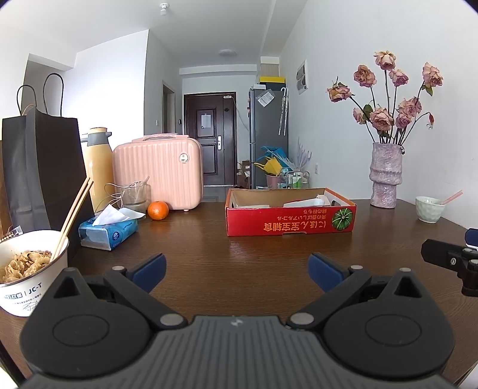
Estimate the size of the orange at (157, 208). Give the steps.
Real size ≈ 5.7 cm
Endpoints: (156, 201), (159, 220)
Apparent size = √((159 - 156)² + (220 - 201)²) = 19 px
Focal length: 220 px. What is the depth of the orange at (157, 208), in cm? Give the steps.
Depth = focal length · real size / apparent size = 220 · 5.7 / 19 = 66.0 cm
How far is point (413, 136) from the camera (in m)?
0.72
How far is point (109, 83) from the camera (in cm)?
246.1
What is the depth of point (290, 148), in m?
3.11
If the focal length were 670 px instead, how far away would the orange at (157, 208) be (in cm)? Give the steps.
Depth = focal length · real size / apparent size = 670 · 5.7 / 19 = 201.0 cm
